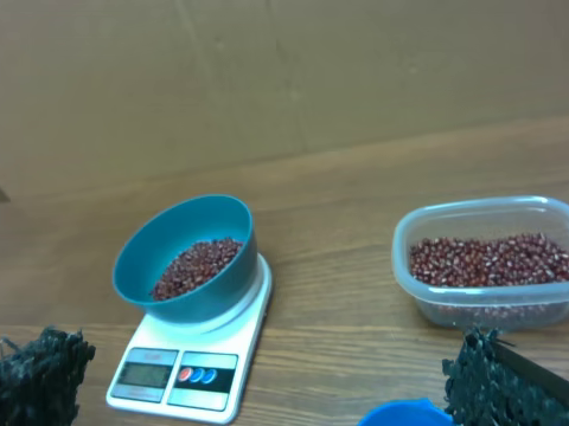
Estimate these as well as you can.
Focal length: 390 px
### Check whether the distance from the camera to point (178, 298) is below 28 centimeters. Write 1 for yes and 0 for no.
0

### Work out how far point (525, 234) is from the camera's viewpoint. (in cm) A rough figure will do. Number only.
38

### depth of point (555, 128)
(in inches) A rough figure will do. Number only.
22

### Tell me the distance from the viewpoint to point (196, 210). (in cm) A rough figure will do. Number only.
49

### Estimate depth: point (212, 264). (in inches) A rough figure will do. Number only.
18

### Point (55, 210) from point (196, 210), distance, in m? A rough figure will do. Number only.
0.55

